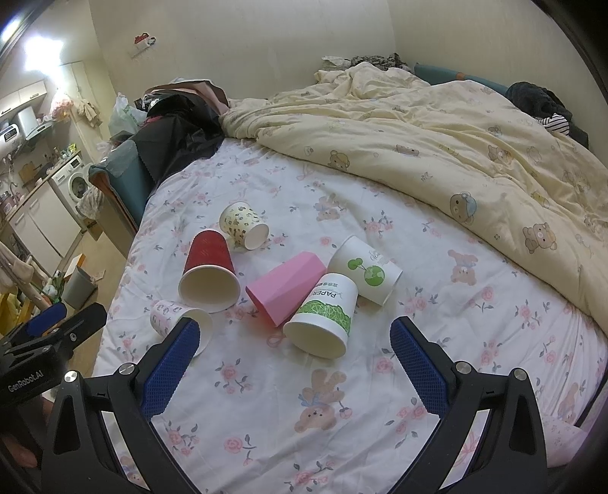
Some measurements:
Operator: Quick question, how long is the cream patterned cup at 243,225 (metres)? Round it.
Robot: Looks like 0.09 m.
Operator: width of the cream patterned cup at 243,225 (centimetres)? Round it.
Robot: Maybe 6 cm.
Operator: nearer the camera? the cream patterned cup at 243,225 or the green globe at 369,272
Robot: Closer: the green globe
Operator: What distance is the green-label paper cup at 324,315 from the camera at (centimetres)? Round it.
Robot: 22 cm.
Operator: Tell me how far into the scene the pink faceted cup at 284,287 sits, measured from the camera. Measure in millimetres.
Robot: 273 mm from the camera.
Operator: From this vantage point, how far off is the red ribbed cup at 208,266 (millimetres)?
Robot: Maybe 280 mm.
